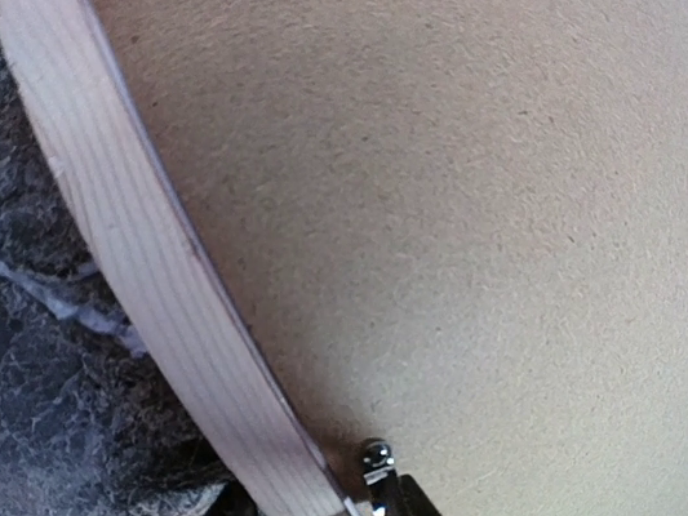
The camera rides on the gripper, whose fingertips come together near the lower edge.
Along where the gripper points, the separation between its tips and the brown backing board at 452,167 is 3.4 cm.
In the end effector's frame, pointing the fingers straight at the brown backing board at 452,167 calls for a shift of 3.0 cm right and 6.8 cm up.
